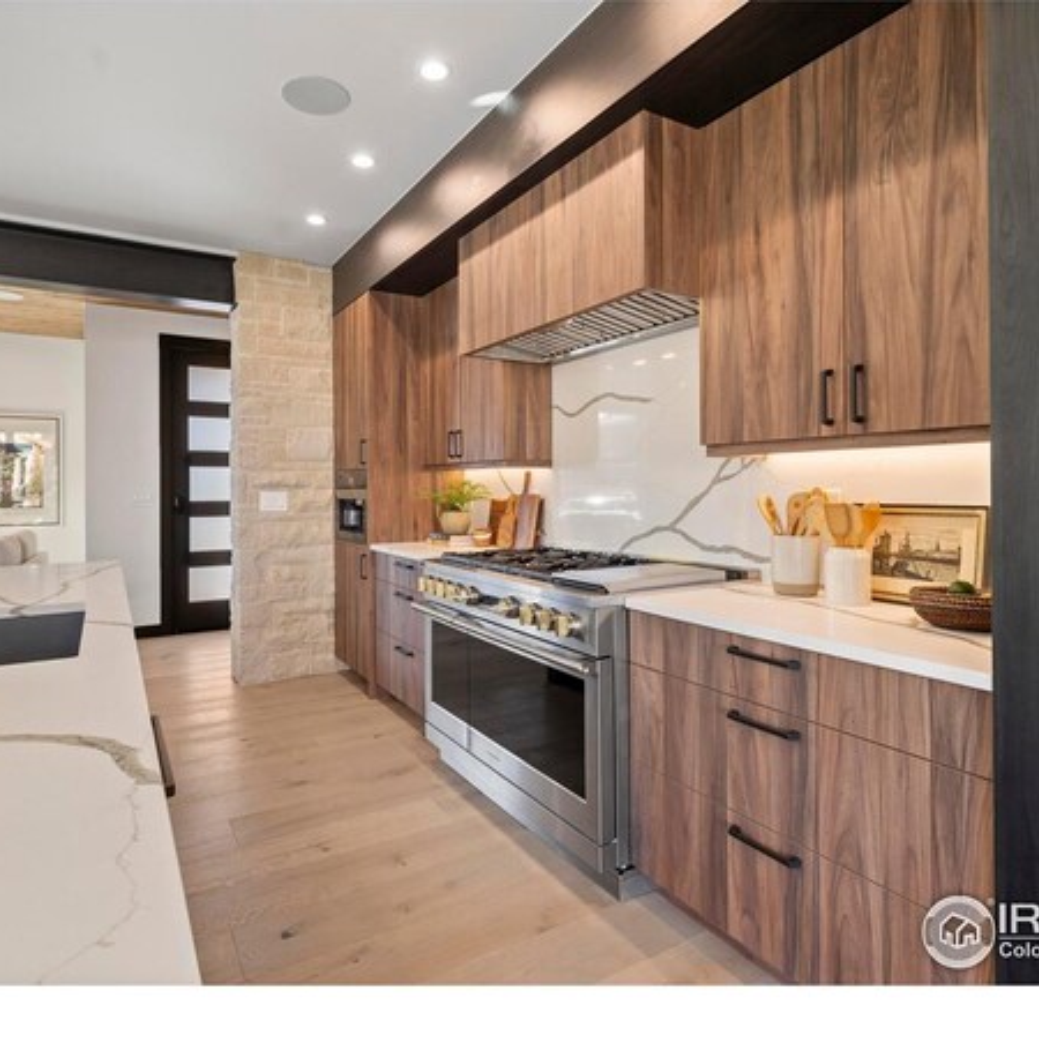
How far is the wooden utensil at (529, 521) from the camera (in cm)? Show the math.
Endpoints: (532, 493), (525, 550)
Real size ~ 29.1 cm
Apparent size = sqrt((532 - 525)**2 + (550 - 493)**2) = 57 px
Focal length ~ 650 px
Distance from the camera = focal length * real size / apparent size = 650 * 29.1 / 57 = 331.8 cm
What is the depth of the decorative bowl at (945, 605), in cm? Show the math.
Endpoints: (909, 602), (992, 607)
Real size ~ 18.3 cm
Apparent size = sqrt((992 - 909)**2 + (607 - 602)**2) = 83 px
Distance from the camera = focal length * real size / apparent size = 650 * 18.3 / 83 = 143.3 cm
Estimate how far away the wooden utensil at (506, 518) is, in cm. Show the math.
Endpoints: (511, 495), (503, 548)
Real size ~ 28.5 cm
Apparent size = sqrt((511 - 503)**2 + (548 - 495)**2) = 54 px
Distance from the camera = focal length * real size / apparent size = 650 * 28.5 / 54 = 343.1 cm
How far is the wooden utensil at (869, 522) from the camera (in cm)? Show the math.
Endpoints: (870, 502), (870, 546)
Real size ~ 12.4 cm
Apparent size = 546 - 502 = 44 px
Distance from the camera = focal length * real size / apparent size = 650 * 12.4 / 44 = 183.2 cm
